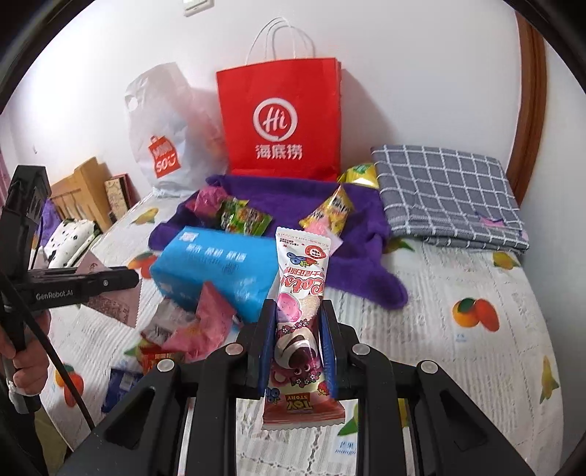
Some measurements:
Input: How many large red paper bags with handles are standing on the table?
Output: One
Input: depth of pixel column 280, row 60
Reply in plain English.
Output: 28.4 cm or so.
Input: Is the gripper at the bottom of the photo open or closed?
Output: The gripper looks closed on a shiny packet.
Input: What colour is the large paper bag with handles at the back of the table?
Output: Red
Input: Camera-to-pixel column 354, row 346 range? Reply in plain English.
Output: Close to 8.0 cm.
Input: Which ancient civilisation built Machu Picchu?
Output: The Inca
Input: Does the pink ice-cream wrapper seen at column 299, row 314 lie beyond 5 cm of the camera?
Output: yes
